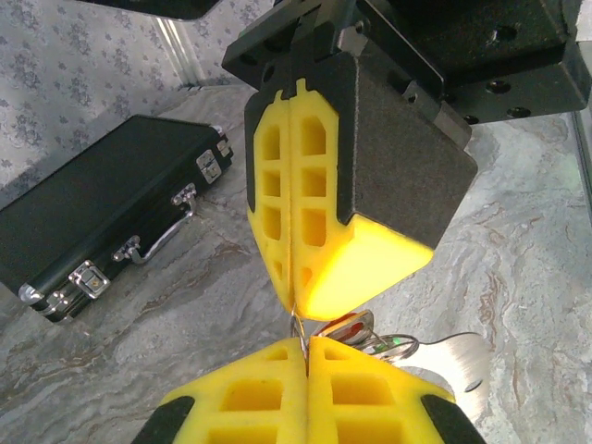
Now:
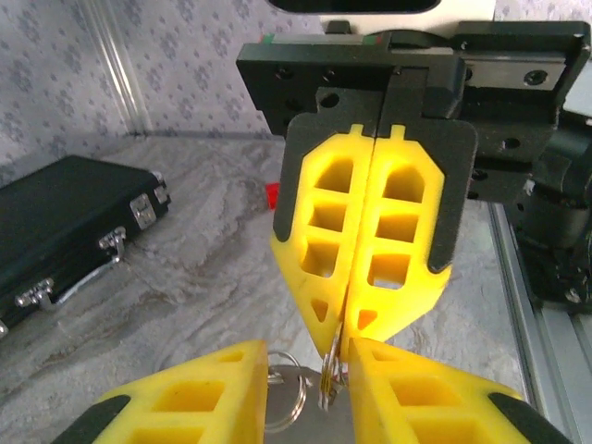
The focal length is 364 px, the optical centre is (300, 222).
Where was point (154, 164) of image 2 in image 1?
[212, 115]
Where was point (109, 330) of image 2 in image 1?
[193, 280]
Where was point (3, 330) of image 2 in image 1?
[106, 282]
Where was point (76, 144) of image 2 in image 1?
[137, 102]
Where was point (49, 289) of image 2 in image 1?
[137, 245]
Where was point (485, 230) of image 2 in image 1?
[571, 164]
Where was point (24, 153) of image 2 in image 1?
[94, 116]
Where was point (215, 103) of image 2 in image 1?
hidden
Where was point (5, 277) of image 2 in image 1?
[100, 237]
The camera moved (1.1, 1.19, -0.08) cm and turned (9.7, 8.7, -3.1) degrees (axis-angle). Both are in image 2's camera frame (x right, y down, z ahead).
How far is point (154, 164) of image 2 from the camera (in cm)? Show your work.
Same point in image 1: (212, 115)
Lens distortion: small
Without the rotation = (212, 115) rotated by (-9.7, -8.7, 3.1) degrees = (160, 170)
Disparity in x = 160 - 154 = 6 px, too small to triangulate
Depth ≈ 65.9 cm
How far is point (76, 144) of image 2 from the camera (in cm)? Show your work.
Same point in image 1: (137, 102)
Lens distortion: small
Without the rotation = (137, 102) rotated by (-9.7, -8.7, 3.1) degrees = (80, 150)
Disparity in y = 150 - 144 = 6 px, too small to triangulate
Depth ≈ 70.9 cm
